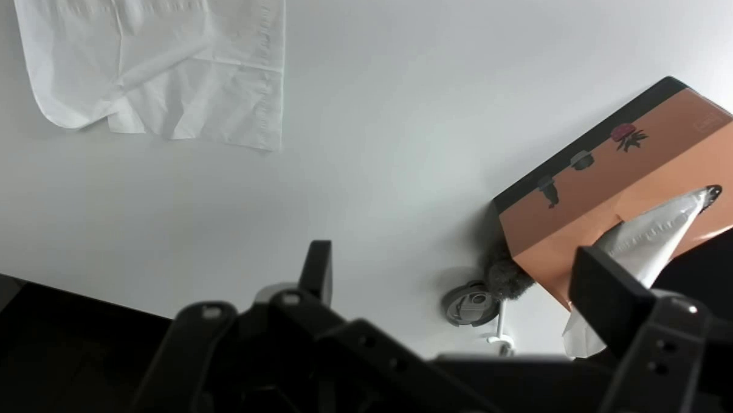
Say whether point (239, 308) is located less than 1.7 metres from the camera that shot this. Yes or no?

Yes.

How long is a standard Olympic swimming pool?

An Olympic swimming pool is 50 metres long.

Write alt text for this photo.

A tissue box, a crumpled white sheet and a few small items lie on a white surface, with black gripper parts in the foreground.

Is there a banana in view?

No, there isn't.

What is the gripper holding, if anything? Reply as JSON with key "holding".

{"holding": null}

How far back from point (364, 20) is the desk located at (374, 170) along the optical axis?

0.104 metres.

